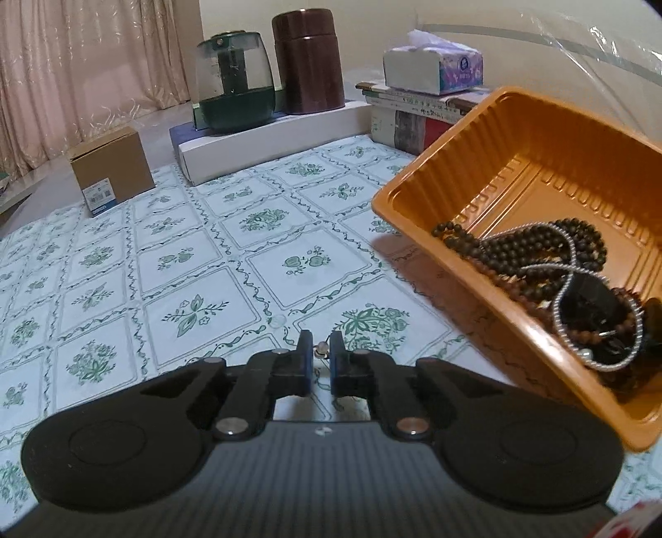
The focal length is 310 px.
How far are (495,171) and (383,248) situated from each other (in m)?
0.14

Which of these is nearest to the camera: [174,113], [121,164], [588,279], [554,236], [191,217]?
[588,279]

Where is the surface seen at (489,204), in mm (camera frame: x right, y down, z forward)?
(155, -54, 256)

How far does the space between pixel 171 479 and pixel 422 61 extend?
437 mm

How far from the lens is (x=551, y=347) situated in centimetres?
12.2

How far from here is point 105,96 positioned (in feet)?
4.30

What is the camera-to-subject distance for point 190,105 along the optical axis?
1.37 meters

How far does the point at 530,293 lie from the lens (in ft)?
0.58

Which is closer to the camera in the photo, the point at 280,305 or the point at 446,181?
the point at 280,305

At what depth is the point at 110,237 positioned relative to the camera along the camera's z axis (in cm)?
32.4

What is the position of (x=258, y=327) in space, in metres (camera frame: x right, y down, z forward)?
(-0.044, 0.044, 0.202)

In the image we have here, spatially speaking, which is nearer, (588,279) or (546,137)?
(588,279)

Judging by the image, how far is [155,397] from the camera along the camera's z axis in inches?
2.52

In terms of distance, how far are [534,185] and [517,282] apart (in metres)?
0.12

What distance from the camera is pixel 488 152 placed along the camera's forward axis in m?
0.26

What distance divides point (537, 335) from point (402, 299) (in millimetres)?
100

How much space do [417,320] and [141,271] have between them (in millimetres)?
249

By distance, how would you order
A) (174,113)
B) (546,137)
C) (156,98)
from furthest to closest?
1. (156,98)
2. (174,113)
3. (546,137)

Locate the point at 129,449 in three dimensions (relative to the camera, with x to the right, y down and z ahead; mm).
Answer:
(-39, 38, 44)

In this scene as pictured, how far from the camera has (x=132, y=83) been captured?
137.4 cm

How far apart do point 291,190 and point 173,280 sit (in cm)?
17.7

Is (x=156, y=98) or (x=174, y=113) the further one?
(x=156, y=98)

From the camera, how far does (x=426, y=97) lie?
0.35 metres
